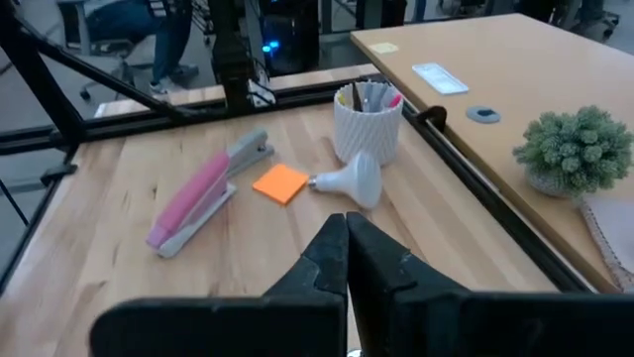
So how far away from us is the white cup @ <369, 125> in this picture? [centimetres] 53.4 cm.
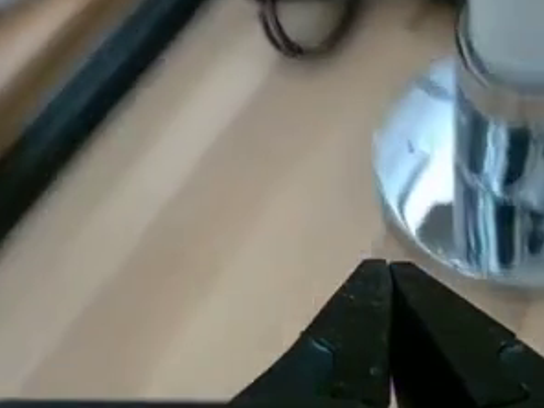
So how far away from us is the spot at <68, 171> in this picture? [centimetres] 27.0 cm.
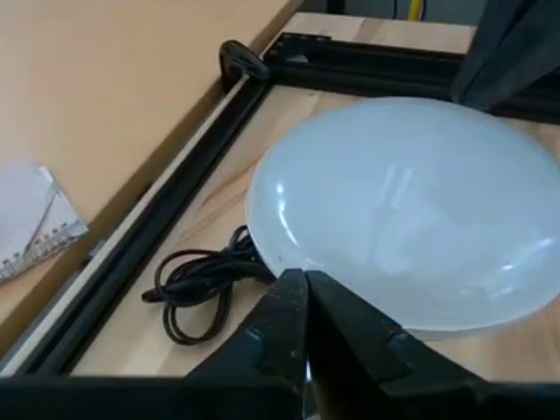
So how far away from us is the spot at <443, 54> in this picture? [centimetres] 47.9 cm.
